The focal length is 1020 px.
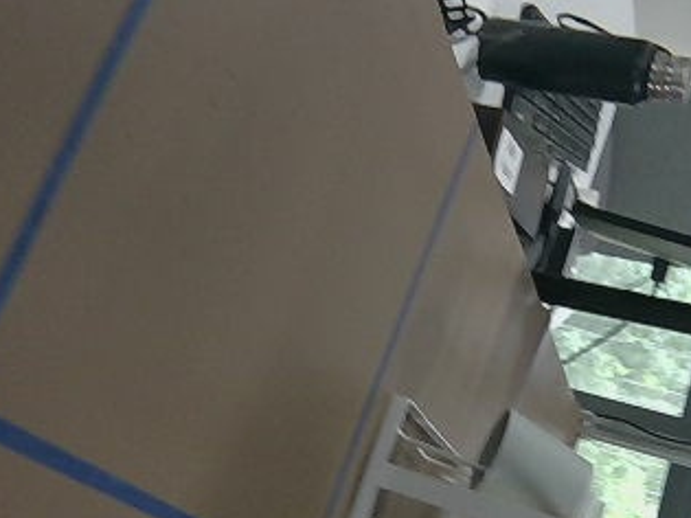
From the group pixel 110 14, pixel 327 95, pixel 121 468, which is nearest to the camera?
pixel 110 14

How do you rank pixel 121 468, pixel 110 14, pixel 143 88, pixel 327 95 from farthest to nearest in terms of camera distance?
pixel 327 95 > pixel 121 468 > pixel 143 88 > pixel 110 14

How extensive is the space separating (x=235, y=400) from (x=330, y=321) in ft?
0.396

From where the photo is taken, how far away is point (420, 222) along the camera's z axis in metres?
0.873

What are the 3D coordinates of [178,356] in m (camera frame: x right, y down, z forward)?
(-0.093, 0.055, 0.579)

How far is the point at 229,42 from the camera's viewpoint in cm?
55.4

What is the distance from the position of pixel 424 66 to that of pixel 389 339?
0.228m

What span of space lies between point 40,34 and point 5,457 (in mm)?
187

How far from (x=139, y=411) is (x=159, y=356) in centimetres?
3.1

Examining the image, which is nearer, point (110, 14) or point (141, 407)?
point (110, 14)

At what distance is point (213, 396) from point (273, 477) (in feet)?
0.397

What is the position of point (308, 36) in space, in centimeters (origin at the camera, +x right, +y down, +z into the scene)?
(-2.2, -13.4, 63.0)

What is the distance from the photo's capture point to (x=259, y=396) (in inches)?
26.53

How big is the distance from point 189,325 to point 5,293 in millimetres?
147

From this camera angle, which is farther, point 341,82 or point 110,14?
point 341,82

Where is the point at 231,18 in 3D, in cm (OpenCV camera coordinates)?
(-5.9, -12.6, 55.1)

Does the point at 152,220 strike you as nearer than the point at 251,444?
Yes

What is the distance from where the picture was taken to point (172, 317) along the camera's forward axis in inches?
22.27

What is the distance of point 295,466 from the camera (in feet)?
2.444

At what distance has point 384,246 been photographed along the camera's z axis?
809 millimetres

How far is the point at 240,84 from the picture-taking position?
1.885ft

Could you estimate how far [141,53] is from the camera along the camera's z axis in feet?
1.621

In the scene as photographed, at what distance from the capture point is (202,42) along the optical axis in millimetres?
534
